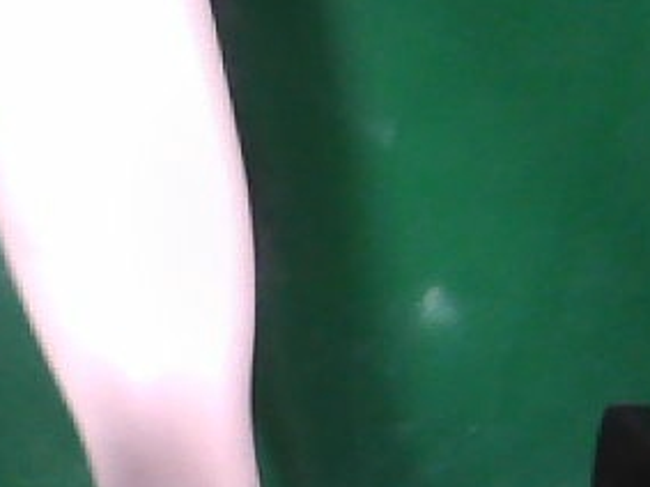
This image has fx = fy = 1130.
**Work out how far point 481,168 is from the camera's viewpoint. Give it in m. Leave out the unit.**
0.229

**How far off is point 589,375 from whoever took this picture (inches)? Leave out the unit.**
9.3

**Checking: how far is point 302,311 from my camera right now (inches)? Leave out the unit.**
9.1

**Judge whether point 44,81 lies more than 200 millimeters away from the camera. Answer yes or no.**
No.

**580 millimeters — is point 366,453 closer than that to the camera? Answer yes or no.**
Yes.

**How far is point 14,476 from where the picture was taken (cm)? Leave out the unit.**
23.6

